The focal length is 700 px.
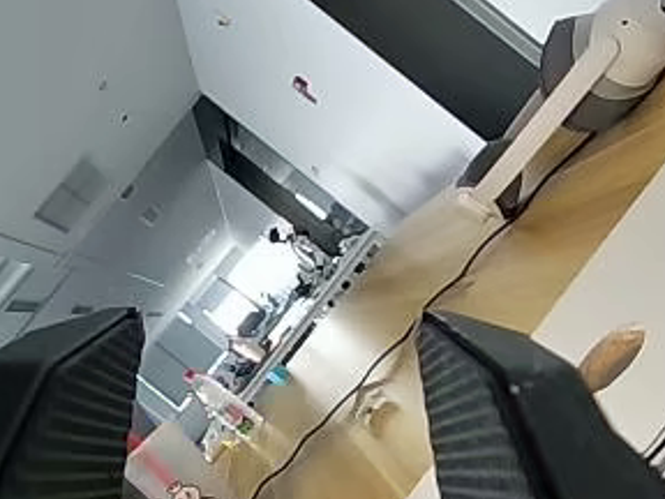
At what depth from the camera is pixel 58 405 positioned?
0.073 metres

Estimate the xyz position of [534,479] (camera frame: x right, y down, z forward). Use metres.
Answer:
(0.018, 0.021, 0.063)

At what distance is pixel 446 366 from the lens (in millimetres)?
88

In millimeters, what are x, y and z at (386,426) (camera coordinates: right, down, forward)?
(52, 171, 665)

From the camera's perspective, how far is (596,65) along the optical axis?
0.690m

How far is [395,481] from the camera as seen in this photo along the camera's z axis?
53.1cm

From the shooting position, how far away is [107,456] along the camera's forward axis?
0.282 feet

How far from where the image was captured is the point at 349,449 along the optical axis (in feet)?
2.368

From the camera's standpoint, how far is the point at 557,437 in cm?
6.7

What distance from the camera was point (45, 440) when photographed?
69 millimetres

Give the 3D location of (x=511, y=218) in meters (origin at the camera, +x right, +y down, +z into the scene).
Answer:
(0.208, -0.035, 0.831)

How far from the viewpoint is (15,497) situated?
0.205 feet
